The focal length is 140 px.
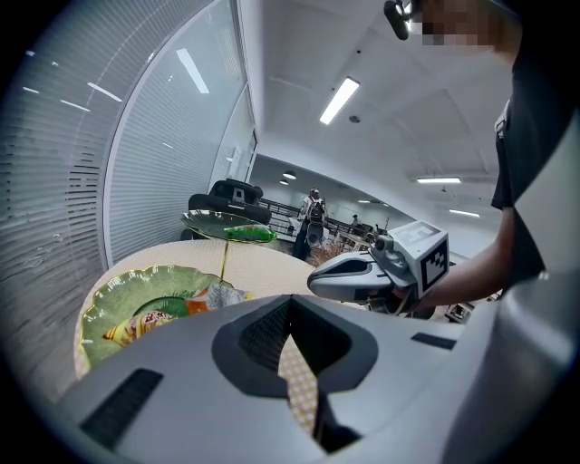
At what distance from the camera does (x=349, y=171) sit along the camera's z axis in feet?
11.806

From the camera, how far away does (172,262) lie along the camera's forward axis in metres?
0.452

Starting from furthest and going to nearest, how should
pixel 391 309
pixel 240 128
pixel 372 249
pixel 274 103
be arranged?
pixel 274 103, pixel 240 128, pixel 372 249, pixel 391 309

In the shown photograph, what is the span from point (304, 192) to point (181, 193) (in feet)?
12.095

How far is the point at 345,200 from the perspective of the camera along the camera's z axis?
169.34 inches

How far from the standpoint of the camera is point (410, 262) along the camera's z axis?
0.427 feet

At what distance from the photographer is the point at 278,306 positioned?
9.0cm

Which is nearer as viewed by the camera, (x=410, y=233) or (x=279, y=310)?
(x=279, y=310)

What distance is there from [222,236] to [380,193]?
4.774m

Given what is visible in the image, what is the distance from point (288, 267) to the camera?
737 millimetres

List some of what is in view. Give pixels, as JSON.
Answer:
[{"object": "snack packets", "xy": [172, 312]}]

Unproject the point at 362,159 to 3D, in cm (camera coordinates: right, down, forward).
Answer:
(212.7, -204.5, 343.0)

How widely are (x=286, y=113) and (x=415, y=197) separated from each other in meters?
4.881

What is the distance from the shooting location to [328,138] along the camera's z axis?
326.4 cm

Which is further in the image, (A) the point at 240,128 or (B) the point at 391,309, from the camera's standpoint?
(A) the point at 240,128

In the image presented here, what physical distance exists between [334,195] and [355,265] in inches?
174.62

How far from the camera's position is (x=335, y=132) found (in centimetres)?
305.2

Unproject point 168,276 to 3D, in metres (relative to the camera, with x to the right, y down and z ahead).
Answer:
(-0.193, 0.076, 0.170)
